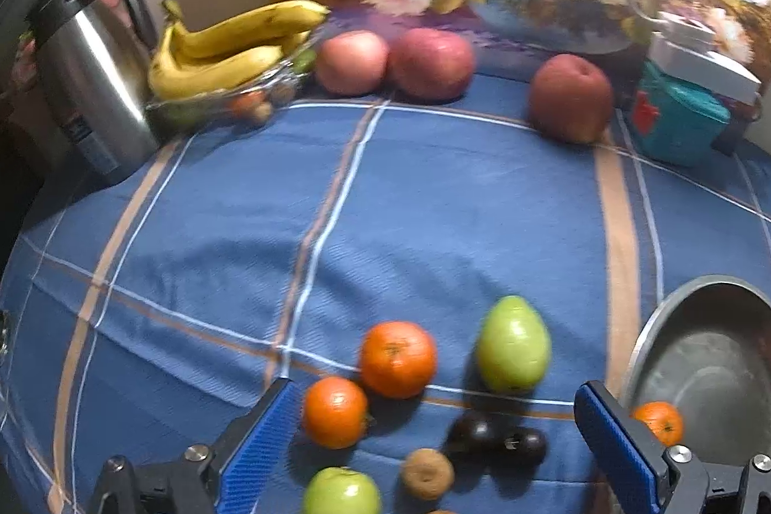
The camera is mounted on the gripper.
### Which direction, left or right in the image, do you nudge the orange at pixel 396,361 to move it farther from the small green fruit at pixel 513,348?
Left

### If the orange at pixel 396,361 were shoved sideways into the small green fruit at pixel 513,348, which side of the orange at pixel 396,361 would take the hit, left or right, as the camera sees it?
Right

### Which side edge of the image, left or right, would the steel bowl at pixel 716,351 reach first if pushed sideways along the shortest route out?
Right

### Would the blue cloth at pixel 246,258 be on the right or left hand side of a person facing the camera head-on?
Right

